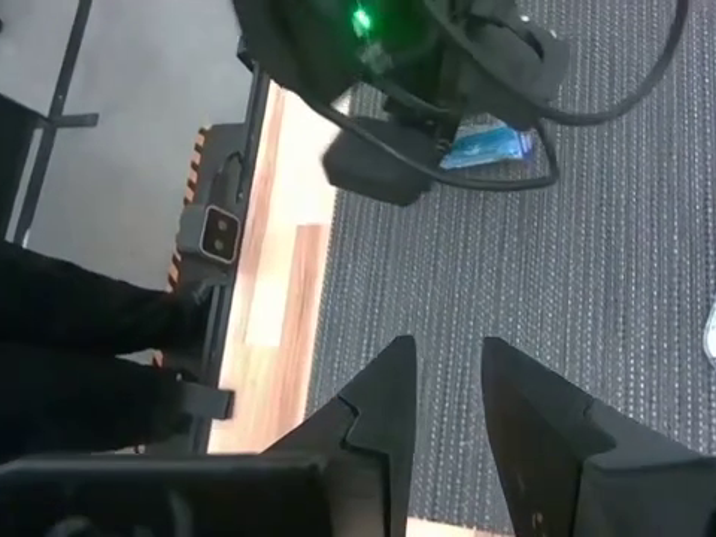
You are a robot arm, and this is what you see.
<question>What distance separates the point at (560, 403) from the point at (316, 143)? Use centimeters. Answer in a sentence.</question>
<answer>The distance of the point at (560, 403) from the point at (316, 143) is about 42.3 centimeters.</answer>
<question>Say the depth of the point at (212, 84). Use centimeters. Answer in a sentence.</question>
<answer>Measured from the camera, the point at (212, 84) is 169.5 centimeters away.</answer>
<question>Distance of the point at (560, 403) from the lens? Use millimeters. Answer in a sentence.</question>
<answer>Measured from the camera, the point at (560, 403) is 71 millimeters away.</answer>
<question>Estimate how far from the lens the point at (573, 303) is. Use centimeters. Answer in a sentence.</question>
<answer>Seen from the camera, the point at (573, 303) lies at a depth of 35.0 centimeters.</answer>
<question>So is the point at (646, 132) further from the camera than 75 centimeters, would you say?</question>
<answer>No.</answer>
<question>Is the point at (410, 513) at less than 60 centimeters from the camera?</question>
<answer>Yes.</answer>
